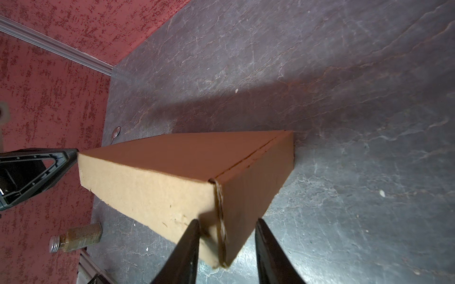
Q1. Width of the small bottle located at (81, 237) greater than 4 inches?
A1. nope

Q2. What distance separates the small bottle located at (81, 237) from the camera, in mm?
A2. 495

